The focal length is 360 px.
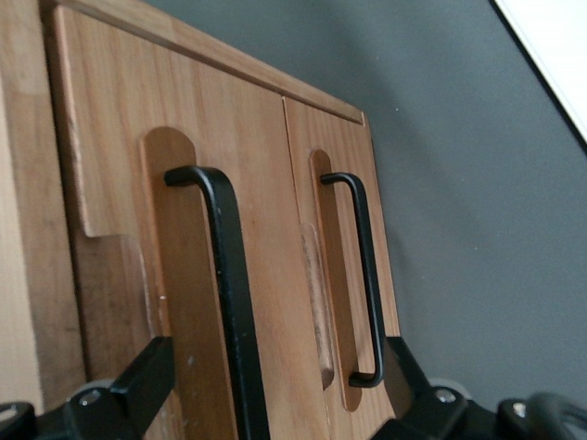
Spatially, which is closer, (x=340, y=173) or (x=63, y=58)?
(x=63, y=58)

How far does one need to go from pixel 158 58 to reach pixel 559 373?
0.398 meters

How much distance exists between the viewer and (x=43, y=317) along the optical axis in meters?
0.124

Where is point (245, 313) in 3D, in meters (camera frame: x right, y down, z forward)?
(-0.021, 0.040, 0.154)

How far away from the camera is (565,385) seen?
1.021 ft

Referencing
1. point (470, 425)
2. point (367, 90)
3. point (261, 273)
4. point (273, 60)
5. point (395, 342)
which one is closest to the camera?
point (470, 425)

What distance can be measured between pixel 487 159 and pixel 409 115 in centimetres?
8.9

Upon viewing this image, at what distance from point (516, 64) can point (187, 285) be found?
0.336 meters

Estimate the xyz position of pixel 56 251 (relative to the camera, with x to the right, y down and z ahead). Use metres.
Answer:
(-0.087, 0.011, 0.130)

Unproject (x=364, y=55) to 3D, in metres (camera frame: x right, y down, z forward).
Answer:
(0.079, -0.181, 0.391)

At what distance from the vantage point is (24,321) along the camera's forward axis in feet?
0.401

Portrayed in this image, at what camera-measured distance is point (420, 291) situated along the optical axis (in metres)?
0.377

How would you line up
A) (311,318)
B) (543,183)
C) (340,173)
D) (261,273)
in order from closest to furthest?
(261,273) → (311,318) → (340,173) → (543,183)

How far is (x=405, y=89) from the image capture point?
0.370m

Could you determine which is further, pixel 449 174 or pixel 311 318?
pixel 449 174

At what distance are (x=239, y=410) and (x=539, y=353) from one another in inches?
12.03

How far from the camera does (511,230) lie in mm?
326

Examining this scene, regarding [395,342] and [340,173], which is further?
[340,173]

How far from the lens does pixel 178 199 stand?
169 mm

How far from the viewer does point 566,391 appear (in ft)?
1.021

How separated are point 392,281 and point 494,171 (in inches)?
5.97

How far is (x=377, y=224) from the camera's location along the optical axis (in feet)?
1.234

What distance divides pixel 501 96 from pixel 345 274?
0.716ft
